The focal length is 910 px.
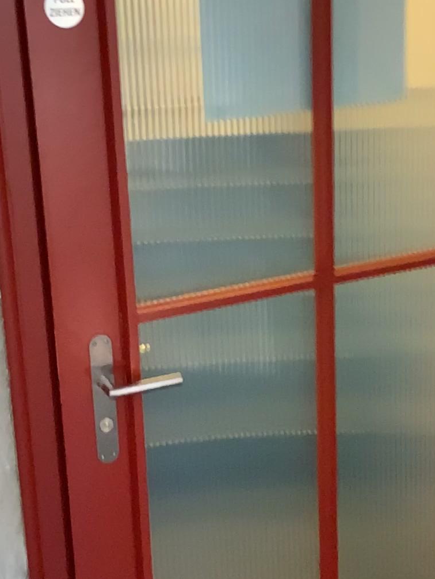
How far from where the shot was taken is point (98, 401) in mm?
1543

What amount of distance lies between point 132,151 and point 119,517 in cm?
64

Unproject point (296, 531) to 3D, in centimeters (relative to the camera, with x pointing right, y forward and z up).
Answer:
(16, 184, -48)

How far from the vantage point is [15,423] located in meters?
1.46

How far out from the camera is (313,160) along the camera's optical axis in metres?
1.59

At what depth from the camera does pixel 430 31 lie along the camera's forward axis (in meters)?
1.71

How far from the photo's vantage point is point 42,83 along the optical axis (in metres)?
1.37

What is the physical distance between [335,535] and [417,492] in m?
0.21

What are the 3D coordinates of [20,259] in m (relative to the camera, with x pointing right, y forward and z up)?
(-0.31, 1.44, 0.05)

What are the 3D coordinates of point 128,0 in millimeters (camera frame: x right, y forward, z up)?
(-145, 1462, 470)

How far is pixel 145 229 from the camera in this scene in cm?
153

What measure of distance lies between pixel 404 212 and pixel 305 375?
370 millimetres

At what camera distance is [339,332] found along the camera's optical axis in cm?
177

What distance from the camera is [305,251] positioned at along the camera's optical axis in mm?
1645

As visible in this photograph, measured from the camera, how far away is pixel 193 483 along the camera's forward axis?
1720 mm
